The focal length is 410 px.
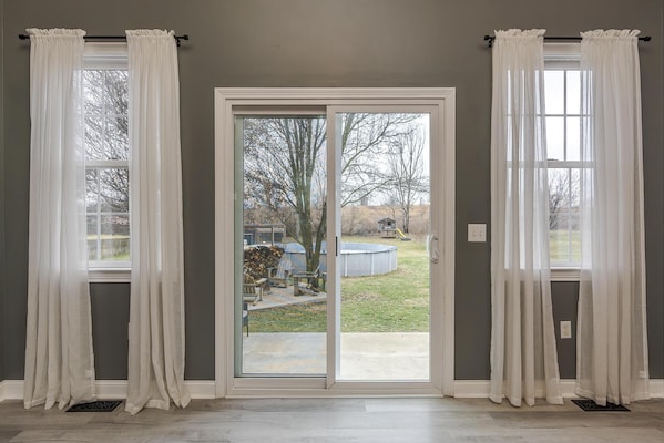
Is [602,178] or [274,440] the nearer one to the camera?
[274,440]

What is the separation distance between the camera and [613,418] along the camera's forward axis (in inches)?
99.3

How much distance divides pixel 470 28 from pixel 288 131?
4.73 feet

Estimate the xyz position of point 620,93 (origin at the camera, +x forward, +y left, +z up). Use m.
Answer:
(2.70, -1.92, 0.86)

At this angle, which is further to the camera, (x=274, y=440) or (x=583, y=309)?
(x=583, y=309)

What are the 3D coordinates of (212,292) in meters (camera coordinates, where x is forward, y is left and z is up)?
(2.82, 0.83, -0.50)

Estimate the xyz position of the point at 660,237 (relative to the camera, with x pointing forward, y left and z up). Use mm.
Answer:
(2821, -2288, -112)

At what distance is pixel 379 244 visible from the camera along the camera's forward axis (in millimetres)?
2884

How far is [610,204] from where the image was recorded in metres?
2.69

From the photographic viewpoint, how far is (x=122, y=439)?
231 centimetres

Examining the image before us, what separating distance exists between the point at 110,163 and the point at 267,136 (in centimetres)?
112

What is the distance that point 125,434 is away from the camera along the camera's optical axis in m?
2.36

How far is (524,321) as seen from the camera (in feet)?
8.82

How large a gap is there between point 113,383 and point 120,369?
0.34 feet

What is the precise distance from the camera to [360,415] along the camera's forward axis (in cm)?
255

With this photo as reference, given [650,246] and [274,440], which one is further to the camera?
[650,246]

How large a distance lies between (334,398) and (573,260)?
195 centimetres

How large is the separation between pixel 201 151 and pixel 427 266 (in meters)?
1.77

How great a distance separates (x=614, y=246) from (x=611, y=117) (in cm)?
86

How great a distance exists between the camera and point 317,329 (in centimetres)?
293

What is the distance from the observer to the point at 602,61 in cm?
272
